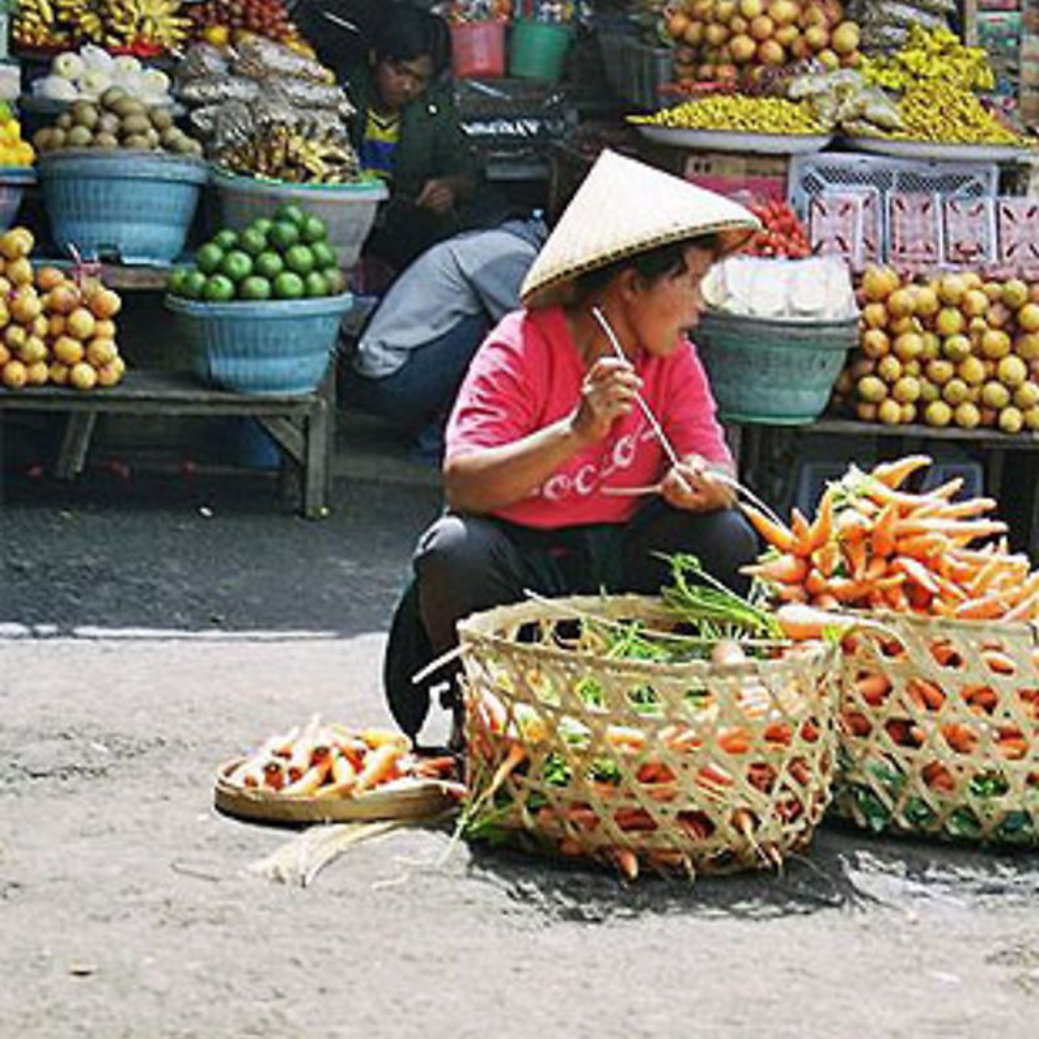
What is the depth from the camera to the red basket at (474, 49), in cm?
1208.6
